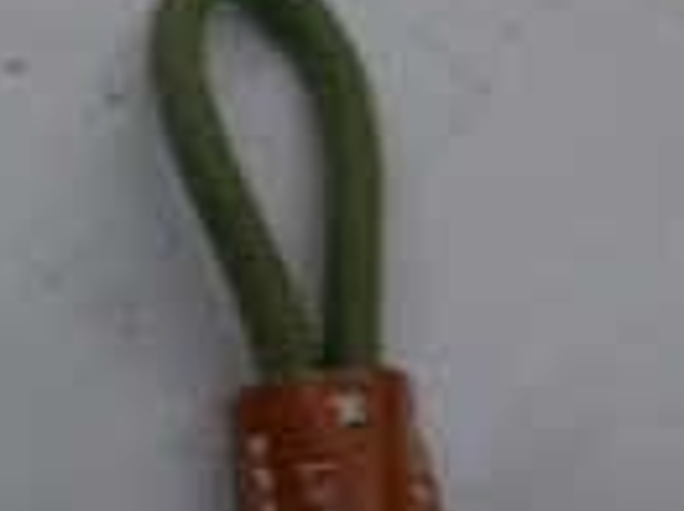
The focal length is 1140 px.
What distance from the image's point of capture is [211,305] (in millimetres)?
147

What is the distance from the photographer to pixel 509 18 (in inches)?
6.99

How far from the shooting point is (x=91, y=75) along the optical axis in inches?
6.23

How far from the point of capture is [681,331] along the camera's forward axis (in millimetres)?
160

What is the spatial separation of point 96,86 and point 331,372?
56mm

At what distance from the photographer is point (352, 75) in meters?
0.16

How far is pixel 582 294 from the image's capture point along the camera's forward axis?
0.16m

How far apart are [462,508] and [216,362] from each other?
36 mm

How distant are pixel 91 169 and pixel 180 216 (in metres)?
0.01

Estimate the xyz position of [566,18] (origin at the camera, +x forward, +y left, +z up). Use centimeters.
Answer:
(18.0, -3.2, 3.5)

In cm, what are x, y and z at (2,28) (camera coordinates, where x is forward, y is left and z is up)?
(15.9, 4.8, 3.2)

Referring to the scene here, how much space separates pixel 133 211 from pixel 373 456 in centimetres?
4.8

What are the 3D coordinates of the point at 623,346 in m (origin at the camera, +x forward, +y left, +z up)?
(0.157, -0.037, -0.013)

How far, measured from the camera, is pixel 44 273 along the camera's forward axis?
14.4 centimetres

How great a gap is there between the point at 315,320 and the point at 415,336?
0.01 m

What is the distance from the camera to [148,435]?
137 mm

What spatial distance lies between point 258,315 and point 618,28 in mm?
77

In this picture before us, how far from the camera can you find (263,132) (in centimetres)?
16.0
